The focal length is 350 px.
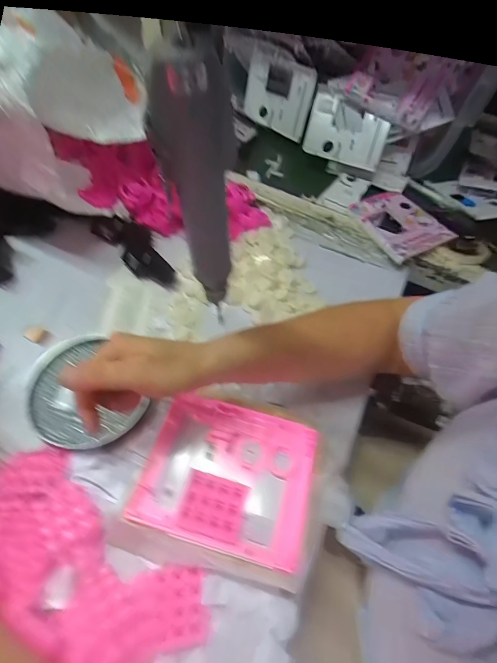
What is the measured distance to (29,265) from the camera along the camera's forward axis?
0.524m

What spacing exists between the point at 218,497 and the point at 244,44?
749 mm

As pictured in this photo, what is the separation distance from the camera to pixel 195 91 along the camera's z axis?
0.178m

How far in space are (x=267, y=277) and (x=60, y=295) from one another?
311 mm

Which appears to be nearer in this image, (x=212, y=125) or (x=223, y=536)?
(x=212, y=125)

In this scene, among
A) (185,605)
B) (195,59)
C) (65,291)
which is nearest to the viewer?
(195,59)

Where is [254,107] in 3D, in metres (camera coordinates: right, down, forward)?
(0.011, -0.461, 0.712)

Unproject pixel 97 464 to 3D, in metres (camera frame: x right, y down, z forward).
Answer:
(-0.164, 0.145, 0.375)

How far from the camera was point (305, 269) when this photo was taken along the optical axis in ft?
1.806

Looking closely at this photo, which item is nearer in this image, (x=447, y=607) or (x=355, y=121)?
(x=447, y=607)

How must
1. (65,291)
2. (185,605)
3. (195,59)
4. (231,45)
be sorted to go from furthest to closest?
1. (231,45)
2. (65,291)
3. (185,605)
4. (195,59)

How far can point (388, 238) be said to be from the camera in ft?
1.860

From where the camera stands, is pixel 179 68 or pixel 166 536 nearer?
pixel 179 68

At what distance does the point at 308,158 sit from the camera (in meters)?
0.688

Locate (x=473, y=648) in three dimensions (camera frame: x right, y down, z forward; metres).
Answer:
(0.124, 0.175, 0.190)

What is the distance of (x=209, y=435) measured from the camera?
0.373 m

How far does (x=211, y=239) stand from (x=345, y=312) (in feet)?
0.585

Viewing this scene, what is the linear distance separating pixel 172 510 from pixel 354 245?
0.473 m

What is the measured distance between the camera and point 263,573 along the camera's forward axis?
1.016 ft

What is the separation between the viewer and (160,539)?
0.320 metres

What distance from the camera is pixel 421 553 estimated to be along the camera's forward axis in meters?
0.255

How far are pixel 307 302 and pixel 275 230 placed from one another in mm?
155

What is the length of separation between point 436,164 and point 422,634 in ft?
2.304
